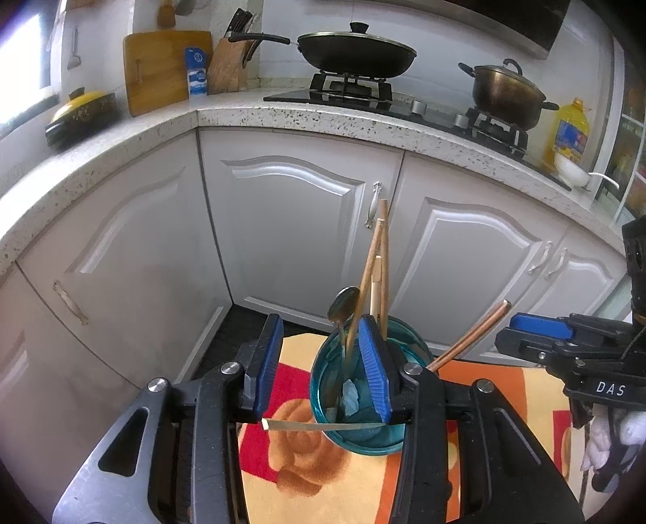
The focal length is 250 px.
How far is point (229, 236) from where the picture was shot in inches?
26.34

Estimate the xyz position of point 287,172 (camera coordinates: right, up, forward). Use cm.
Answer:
(-6.6, 19.0, 49.1)

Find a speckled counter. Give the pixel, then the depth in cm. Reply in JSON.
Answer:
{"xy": [323, 117], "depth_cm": 37.5}

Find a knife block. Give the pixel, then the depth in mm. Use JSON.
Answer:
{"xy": [228, 65], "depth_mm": 596}

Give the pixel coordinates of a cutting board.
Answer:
[162, 69]

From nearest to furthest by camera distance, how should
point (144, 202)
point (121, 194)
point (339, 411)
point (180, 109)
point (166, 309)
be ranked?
point (339, 411) → point (121, 194) → point (144, 202) → point (180, 109) → point (166, 309)

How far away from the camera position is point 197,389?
0.07 meters

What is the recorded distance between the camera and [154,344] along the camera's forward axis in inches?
19.32

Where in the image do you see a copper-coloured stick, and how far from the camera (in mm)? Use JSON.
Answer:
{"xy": [472, 339], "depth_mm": 166}

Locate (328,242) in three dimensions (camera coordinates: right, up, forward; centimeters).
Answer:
(2.2, 5.2, 58.9)

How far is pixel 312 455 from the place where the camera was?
0.23 m

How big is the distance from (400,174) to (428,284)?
0.988 feet

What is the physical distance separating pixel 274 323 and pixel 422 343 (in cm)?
16.5

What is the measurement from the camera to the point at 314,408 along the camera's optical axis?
17.6cm

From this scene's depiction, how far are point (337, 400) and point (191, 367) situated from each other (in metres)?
0.66

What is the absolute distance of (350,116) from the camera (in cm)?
36.2

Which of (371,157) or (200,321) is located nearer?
(371,157)

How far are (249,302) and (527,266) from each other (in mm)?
881

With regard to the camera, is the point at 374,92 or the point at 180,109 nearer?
the point at 180,109

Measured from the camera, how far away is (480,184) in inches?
15.26

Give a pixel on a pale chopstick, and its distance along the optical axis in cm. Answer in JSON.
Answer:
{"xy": [323, 425], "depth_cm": 15.8}

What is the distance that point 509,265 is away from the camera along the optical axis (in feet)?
1.57

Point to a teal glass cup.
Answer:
(323, 387)
